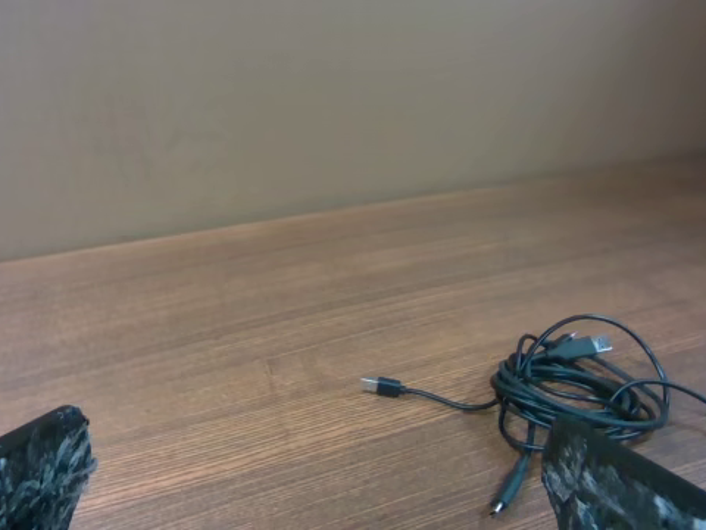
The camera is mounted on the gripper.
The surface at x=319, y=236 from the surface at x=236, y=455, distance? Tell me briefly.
About 327 millimetres apart.
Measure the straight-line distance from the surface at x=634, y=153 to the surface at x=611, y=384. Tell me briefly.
Just about 639 millimetres.
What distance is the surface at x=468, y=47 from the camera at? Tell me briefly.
Close to 640 millimetres.
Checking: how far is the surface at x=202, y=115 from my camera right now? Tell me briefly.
Looks like 554 millimetres.
